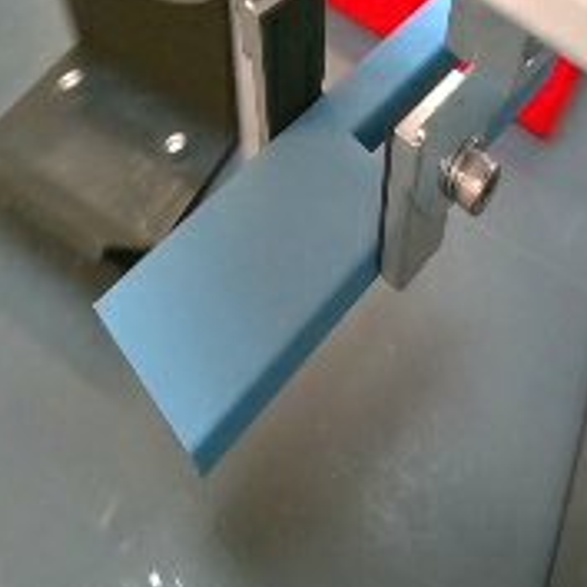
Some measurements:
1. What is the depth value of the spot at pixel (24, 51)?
13.1 in.
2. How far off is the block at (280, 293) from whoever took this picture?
4.9 in.
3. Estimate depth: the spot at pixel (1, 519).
8.3 in.
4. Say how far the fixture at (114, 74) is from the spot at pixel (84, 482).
7.3 in.
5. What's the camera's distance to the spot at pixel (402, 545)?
8.1 in.
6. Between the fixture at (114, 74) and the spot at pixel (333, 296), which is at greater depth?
The fixture at (114, 74).
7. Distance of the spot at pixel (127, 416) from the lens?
9.1 in.
